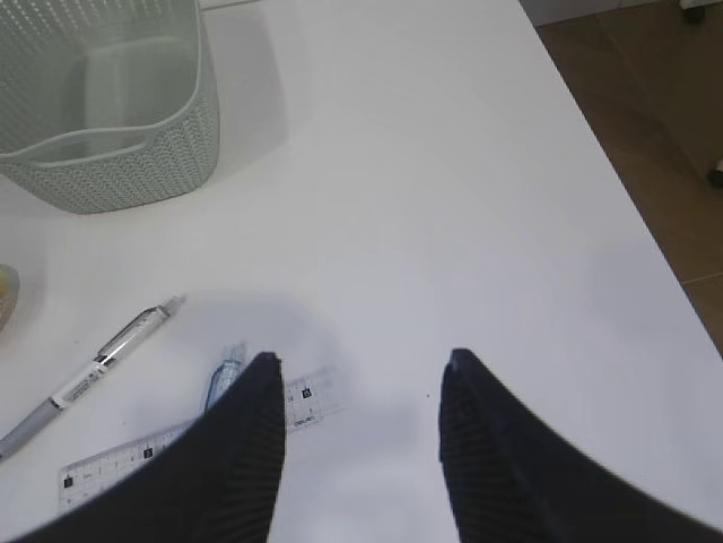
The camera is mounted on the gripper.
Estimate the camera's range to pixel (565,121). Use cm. 45.4 centimeters
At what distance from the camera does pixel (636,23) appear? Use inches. 58.5 inches
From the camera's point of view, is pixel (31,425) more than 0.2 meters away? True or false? True
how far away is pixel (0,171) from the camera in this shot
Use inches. 14.0 inches
